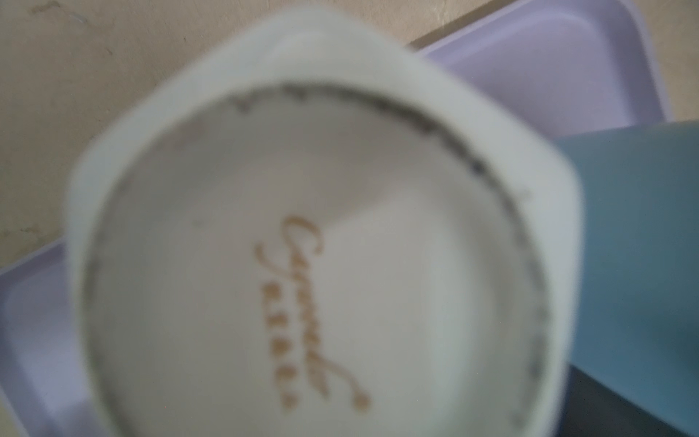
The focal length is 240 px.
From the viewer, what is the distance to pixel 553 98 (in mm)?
125

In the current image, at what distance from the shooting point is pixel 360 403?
0.063 meters

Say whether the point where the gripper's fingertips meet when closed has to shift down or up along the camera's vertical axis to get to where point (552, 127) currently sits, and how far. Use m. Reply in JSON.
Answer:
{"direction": "up", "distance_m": 0.091}

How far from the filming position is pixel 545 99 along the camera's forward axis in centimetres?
12.5

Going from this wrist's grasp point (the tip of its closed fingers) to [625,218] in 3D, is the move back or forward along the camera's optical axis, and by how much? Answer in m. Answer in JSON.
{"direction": "back", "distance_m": 0.036}

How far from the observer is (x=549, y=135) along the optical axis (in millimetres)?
127

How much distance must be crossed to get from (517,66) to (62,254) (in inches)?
10.54

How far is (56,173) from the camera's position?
0.143 meters

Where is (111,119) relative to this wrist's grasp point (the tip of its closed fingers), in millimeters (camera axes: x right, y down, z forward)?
(-126, -99, 45)

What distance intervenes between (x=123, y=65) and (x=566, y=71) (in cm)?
23.5

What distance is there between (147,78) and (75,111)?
1.86 inches

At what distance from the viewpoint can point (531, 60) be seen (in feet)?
0.405

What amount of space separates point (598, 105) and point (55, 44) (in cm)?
29.3

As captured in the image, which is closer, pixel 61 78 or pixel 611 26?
pixel 611 26

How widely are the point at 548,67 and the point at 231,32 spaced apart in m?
0.165

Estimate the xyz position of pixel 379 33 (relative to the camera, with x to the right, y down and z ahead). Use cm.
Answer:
(2.3, -8.7, 12.9)

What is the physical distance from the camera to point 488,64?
0.408ft

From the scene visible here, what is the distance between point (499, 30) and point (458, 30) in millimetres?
19

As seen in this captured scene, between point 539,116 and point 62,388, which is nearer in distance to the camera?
point 539,116

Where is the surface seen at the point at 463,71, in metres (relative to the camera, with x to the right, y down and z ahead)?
(0.066, -0.067, 0.125)

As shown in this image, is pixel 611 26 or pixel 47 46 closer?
pixel 611 26

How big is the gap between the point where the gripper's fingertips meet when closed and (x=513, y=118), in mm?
137

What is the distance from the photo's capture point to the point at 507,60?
0.124 m

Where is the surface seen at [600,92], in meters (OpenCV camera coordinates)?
(0.133, -0.055, 0.123)

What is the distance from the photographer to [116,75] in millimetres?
137
